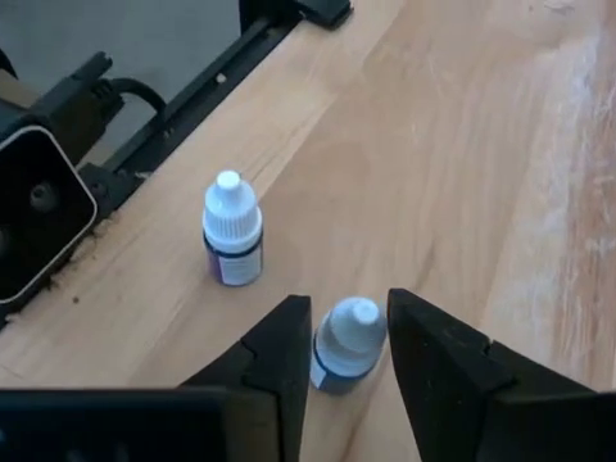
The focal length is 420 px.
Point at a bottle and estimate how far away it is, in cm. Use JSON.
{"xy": [232, 213], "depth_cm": 11.3}
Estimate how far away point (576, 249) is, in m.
0.17
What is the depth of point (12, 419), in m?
0.04
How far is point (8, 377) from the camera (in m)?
0.12
